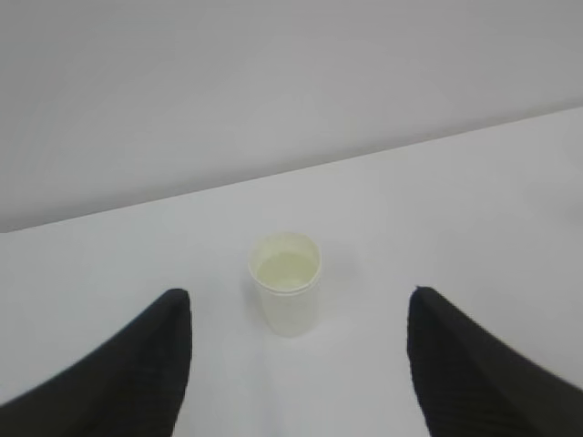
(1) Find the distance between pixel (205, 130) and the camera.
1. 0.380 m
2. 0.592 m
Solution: 2. 0.592 m
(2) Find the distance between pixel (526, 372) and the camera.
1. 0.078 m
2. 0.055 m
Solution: 1. 0.078 m
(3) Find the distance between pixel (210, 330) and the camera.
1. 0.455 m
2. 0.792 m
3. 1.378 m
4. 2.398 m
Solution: 1. 0.455 m
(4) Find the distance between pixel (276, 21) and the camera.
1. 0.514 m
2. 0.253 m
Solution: 1. 0.514 m
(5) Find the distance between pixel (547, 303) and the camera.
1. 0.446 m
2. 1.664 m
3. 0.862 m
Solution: 1. 0.446 m
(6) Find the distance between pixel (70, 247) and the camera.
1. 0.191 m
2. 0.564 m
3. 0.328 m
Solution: 2. 0.564 m
